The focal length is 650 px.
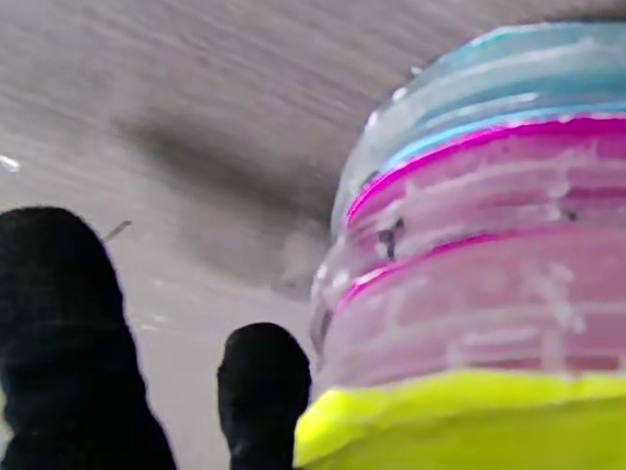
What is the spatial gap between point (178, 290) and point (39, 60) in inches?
3.16

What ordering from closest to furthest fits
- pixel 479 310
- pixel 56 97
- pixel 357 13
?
1. pixel 479 310
2. pixel 357 13
3. pixel 56 97

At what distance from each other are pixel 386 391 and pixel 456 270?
0.016m

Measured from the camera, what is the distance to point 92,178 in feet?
0.462

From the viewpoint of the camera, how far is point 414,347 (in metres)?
0.071

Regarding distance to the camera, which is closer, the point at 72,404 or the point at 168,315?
the point at 72,404

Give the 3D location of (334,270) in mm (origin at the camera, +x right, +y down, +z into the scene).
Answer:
(3, 5, 93)

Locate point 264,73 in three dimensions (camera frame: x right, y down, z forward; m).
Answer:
(-0.007, -0.025, 0.104)

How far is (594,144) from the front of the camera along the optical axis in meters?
0.073

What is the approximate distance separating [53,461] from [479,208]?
65 mm

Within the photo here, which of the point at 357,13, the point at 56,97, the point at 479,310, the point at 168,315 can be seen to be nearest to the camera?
the point at 479,310

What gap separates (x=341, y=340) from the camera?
8.3cm

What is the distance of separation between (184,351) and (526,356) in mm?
174

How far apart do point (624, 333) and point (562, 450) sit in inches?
0.81

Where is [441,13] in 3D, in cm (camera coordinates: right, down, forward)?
(1.7, -3.0, 8.7)

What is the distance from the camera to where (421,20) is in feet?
0.290

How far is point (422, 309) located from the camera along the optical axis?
7.3 centimetres

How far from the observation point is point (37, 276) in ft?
0.328

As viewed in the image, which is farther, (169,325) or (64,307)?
(169,325)

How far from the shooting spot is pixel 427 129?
0.283 feet

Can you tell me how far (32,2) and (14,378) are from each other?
0.052 meters

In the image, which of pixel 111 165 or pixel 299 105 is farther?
pixel 111 165

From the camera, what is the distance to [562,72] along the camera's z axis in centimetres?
7.7
